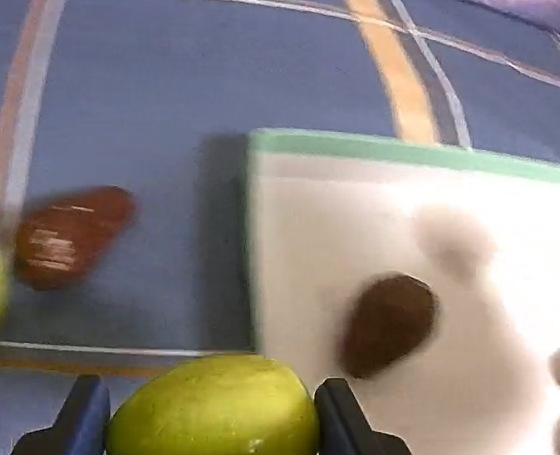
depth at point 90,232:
0.179m.
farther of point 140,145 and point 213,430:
Point 140,145.
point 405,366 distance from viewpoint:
0.209m.
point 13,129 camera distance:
0.213m.
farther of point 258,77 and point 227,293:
Point 258,77.
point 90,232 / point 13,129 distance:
0.080m.
